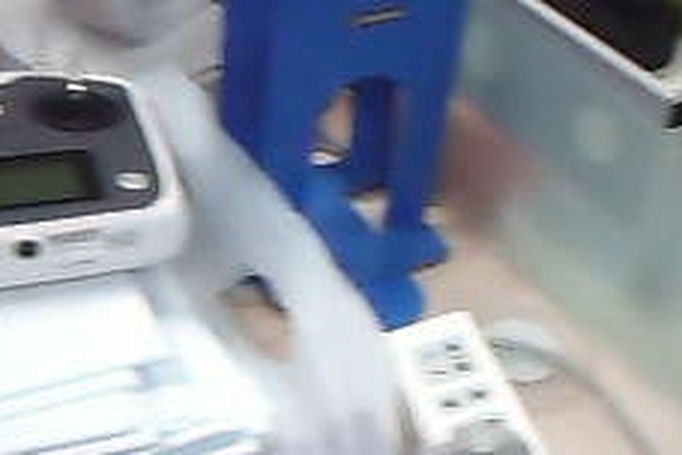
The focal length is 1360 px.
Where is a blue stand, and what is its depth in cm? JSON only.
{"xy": [333, 13], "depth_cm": 75.3}
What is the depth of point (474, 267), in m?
0.905
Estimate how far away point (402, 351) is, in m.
0.787
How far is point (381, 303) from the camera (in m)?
0.857
